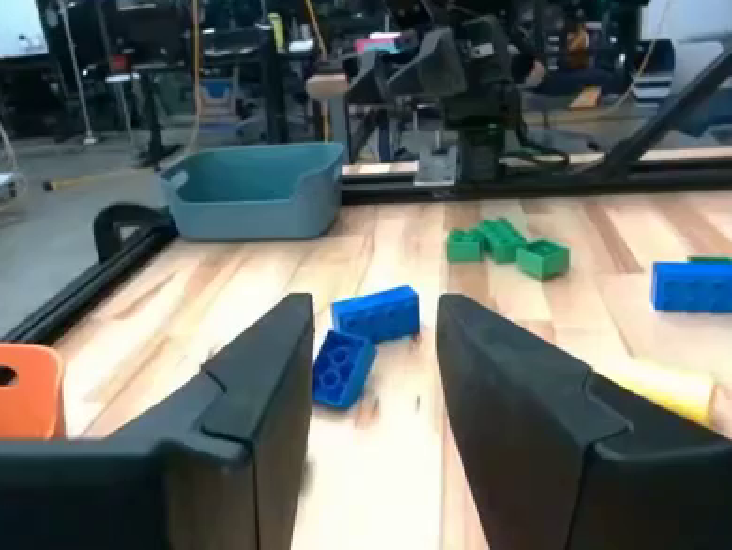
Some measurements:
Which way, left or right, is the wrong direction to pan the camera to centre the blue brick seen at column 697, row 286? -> left
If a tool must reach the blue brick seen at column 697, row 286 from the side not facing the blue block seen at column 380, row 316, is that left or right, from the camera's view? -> right
